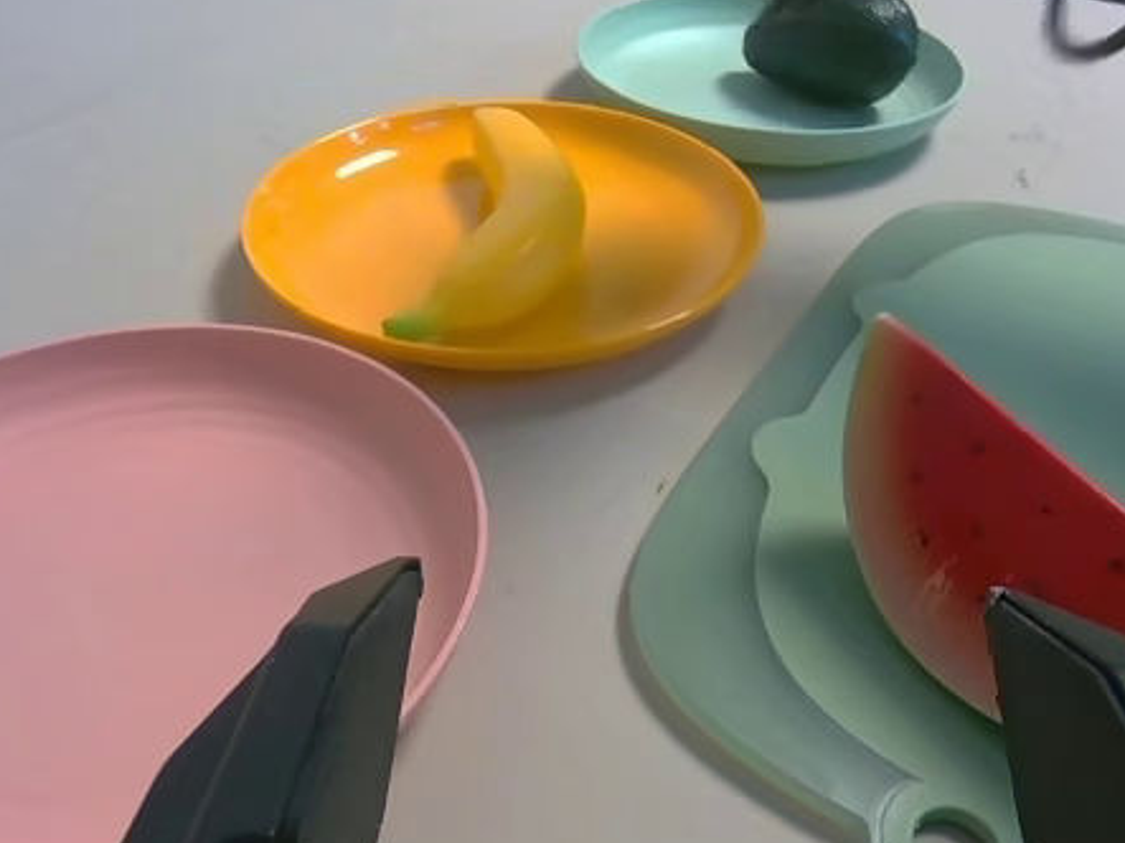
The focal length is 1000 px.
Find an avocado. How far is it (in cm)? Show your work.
Pixel: (841, 46)
Opposite edges: (766, 75), (918, 26)
Size in pixels = √((918 - 766)² + (75 - 26)²) = 160 px
True size ≈ 7.7 cm
Depth = focal length · true size / size in pixels = 1000 · 7.7 / 160 = 48.1 cm
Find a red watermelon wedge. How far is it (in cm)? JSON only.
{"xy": [966, 509], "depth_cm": 24.5}
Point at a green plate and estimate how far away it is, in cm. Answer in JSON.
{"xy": [661, 57], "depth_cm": 54.7}
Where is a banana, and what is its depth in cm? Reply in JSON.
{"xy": [514, 260], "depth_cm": 36.5}
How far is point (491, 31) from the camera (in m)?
0.569
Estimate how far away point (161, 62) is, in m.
0.522
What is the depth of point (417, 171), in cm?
44.3
